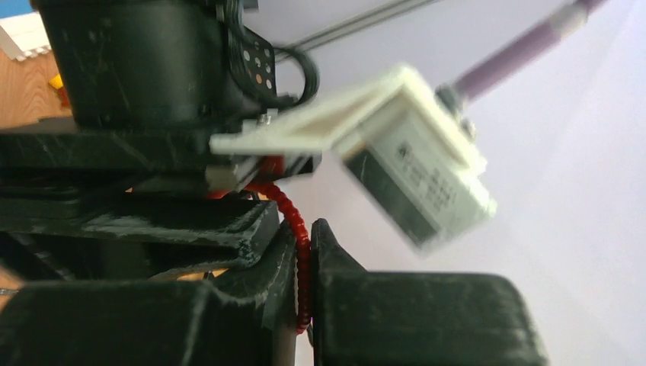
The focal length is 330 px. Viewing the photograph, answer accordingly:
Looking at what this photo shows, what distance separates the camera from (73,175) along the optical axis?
97 millimetres

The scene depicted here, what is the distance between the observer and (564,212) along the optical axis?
61.0 centimetres

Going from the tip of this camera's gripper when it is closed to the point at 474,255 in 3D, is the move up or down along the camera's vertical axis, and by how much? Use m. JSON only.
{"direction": "down", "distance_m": 0.136}

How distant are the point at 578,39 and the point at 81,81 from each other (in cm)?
82.7

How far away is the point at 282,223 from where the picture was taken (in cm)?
12.3

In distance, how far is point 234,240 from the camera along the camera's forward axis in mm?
83

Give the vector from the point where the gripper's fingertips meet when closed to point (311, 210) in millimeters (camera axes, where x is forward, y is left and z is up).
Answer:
(705, 16, -59)

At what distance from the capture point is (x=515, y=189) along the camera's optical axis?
0.65 metres

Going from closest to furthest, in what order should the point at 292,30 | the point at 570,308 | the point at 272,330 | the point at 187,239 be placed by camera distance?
the point at 272,330 → the point at 187,239 → the point at 570,308 → the point at 292,30

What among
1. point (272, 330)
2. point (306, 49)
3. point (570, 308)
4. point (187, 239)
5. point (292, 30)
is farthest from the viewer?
point (306, 49)

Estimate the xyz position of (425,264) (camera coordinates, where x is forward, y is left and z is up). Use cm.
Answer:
(71.2, -23.1, -18.3)

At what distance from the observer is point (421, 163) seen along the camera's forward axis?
0.09 meters

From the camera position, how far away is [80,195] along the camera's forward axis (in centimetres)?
9.1

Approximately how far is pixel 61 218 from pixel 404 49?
826 millimetres

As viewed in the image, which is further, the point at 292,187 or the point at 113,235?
the point at 292,187

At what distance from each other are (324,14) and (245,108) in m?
0.79

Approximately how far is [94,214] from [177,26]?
2.34 inches

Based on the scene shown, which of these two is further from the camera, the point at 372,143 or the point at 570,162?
the point at 570,162

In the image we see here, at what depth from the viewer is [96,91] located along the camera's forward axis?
0.09 m

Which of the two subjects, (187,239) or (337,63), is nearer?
(187,239)

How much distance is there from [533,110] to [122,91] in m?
0.75

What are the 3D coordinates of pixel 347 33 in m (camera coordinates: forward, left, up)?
(0.861, -0.074, 0.389)

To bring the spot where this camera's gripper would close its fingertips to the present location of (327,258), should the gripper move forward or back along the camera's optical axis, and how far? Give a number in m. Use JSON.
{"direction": "back", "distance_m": 0.059}

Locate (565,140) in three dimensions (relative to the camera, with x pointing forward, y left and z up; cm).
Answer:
(62.3, -47.3, 7.8)

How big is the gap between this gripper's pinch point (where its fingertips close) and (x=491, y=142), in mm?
654

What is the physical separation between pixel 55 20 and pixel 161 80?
0.096ft

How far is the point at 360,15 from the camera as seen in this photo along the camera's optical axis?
0.83 m
